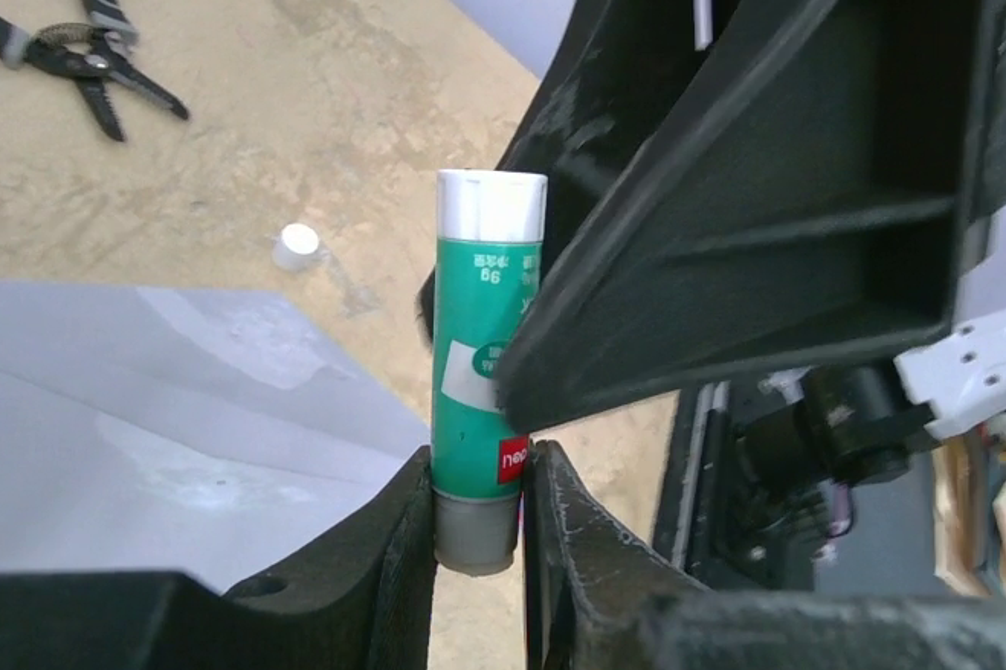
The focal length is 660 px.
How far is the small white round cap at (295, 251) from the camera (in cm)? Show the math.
Real size ≈ 2.7 cm
Endpoints: (289, 271), (305, 225)
Apparent size = √((305 − 289)² + (271 − 225)²) = 49 px
Depth = focal length × real size ÷ apparent size = 660 × 2.7 ÷ 49 = 36.4 cm
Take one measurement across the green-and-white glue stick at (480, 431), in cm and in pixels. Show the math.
Real size ≈ 7.5 cm
Endpoints: (474, 574), (492, 172)
Apparent size = √((492 − 474)² + (574 − 172)²) = 402 px
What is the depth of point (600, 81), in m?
0.143
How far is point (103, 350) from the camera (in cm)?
29.3
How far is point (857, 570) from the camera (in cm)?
55.6
